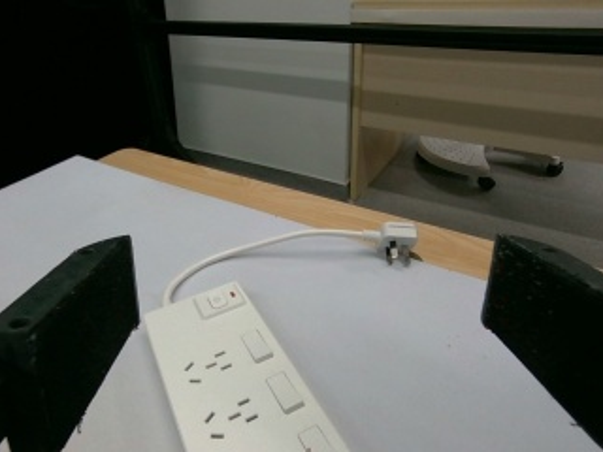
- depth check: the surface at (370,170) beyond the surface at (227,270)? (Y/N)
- Y.
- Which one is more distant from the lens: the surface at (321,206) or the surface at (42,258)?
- The surface at (321,206).
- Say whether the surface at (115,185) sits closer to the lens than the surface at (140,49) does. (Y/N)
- Y.
